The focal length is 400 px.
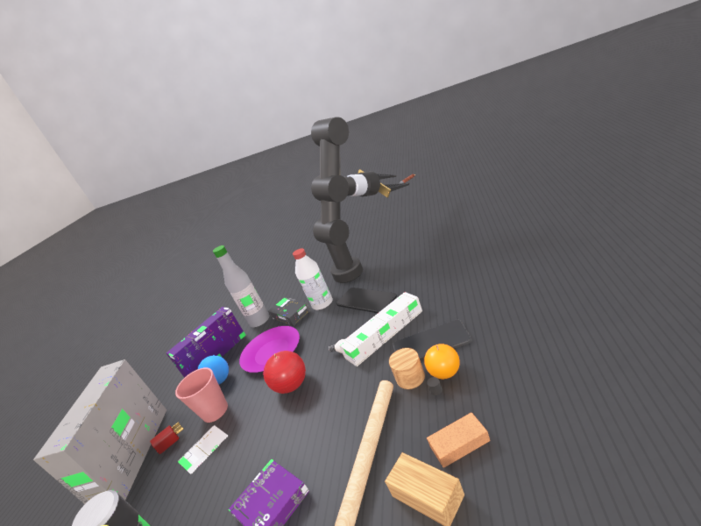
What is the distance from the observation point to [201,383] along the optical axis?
83.7 centimetres

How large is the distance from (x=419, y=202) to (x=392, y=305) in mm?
633

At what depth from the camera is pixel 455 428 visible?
588 millimetres

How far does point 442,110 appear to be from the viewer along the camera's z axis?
2.498 meters

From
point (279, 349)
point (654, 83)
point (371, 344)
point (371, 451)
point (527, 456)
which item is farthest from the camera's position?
point (654, 83)

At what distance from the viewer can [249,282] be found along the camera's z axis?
1028 millimetres

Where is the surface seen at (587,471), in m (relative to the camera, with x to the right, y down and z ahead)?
(0.297, 0.261, 0.501)

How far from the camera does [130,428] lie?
779mm

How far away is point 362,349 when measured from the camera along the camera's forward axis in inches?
31.53

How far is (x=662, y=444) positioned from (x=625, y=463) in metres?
0.054

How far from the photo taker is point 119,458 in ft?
2.397

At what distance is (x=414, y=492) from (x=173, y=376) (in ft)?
2.344

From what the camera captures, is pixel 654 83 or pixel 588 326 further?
pixel 654 83

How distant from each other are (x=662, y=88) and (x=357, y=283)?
1.457m

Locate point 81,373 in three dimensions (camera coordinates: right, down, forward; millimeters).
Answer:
(-794, 325, 1180)

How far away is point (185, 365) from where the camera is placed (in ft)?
3.038

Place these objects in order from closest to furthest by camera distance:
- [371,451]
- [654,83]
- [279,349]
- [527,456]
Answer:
[527,456]
[371,451]
[279,349]
[654,83]

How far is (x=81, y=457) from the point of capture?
65.9 cm

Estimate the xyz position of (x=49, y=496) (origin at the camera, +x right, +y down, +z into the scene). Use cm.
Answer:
(-59.5, 46.1, 78.9)

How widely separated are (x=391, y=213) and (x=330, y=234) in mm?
435

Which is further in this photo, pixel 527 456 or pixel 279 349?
pixel 279 349

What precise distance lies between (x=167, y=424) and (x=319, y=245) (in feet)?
2.378
